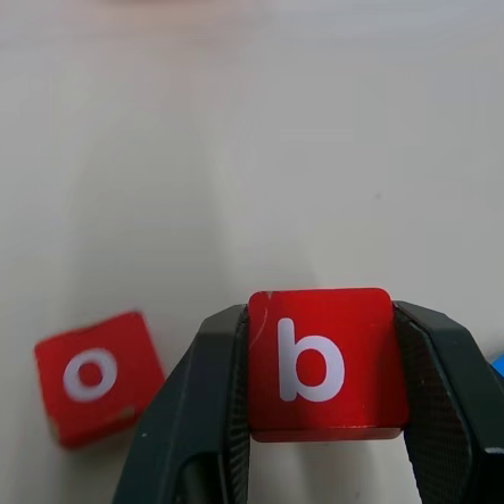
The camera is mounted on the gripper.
> Suppose the red letter block seen at <101, 376> gets flicked horizontally so it leaves the picture as soon as possible. Does it go left or right? Format: JSON
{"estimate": "left"}
> Stitching this image onto the right end of a panorama, would the red letter block seen at <101, 376> sit nearer the stitch line than the far edge? Format: JSON
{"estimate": "yes"}
